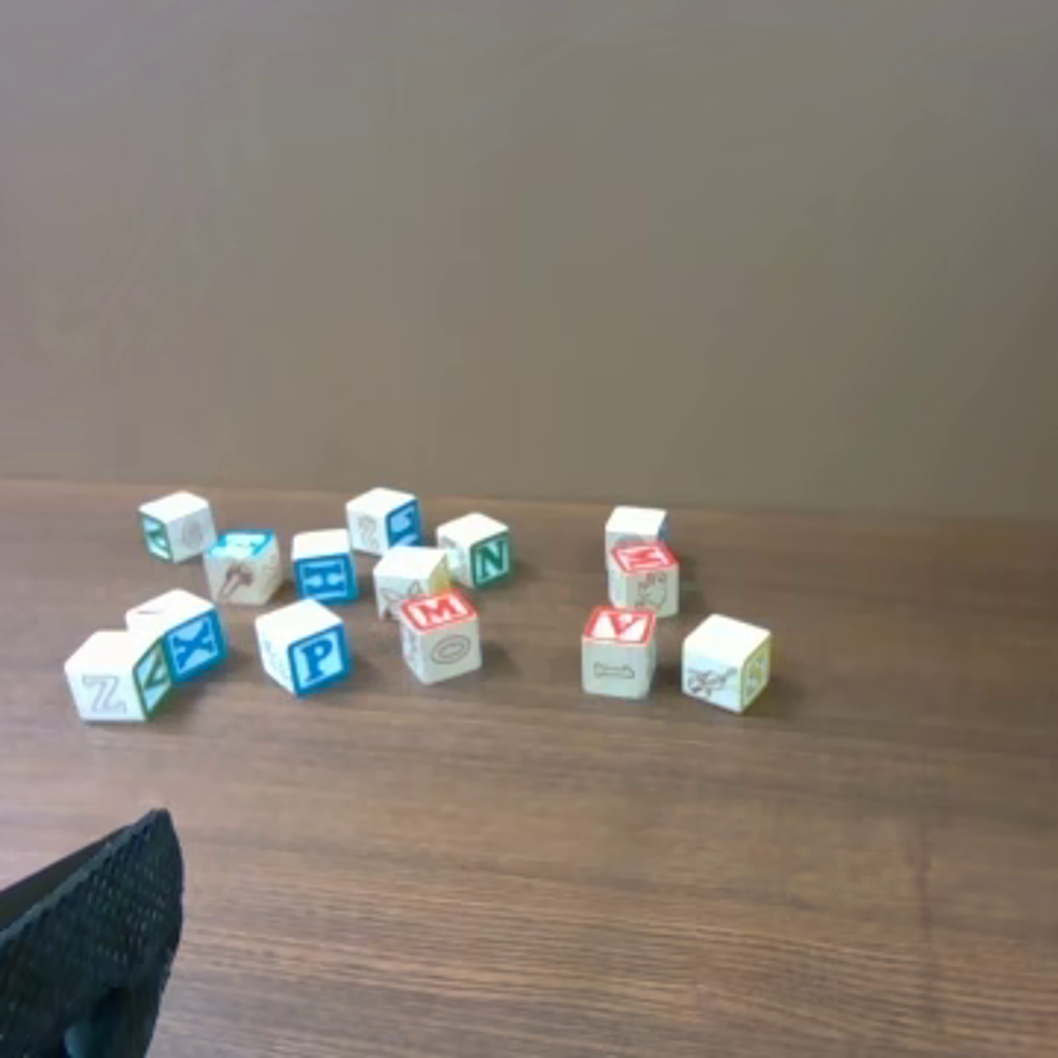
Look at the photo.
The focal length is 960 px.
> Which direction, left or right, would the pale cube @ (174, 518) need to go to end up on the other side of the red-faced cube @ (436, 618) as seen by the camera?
right
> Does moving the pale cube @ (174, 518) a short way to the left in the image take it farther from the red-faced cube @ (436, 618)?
yes
